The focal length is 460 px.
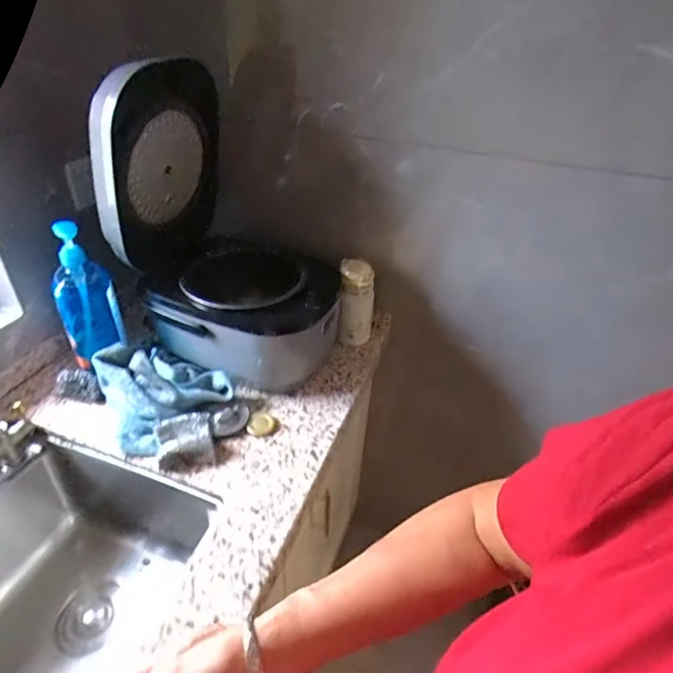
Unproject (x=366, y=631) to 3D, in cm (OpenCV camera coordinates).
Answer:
(2.3, 22.9, 35.6)

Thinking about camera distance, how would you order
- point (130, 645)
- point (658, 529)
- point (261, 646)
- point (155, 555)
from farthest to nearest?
point (155, 555) > point (130, 645) > point (261, 646) > point (658, 529)

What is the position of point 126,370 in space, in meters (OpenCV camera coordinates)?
(-0.364, 0.059, 0.794)

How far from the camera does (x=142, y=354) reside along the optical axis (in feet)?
2.677

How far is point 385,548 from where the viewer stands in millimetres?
384

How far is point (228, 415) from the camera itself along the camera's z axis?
2.590ft

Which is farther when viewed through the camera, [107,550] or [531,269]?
[531,269]

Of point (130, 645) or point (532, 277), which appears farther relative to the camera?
point (532, 277)

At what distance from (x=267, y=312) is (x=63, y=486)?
0.475 meters

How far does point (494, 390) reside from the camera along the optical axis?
119.3 centimetres

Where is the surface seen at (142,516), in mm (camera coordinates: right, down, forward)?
(-353, 326, 830)

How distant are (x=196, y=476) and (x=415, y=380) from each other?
66.7cm

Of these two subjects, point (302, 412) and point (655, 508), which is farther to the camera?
point (302, 412)

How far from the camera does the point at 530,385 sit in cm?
116.1

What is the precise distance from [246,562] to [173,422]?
0.872 ft

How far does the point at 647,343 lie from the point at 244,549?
93.5 centimetres

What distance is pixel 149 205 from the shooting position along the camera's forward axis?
809 millimetres

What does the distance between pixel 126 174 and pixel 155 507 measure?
22.50 inches

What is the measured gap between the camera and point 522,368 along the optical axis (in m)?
1.138

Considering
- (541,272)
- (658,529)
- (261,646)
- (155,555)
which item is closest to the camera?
(658,529)

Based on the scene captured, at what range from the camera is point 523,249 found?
3.307 feet

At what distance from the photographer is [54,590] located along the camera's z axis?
2.534ft

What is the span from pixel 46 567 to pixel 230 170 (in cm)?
80.2
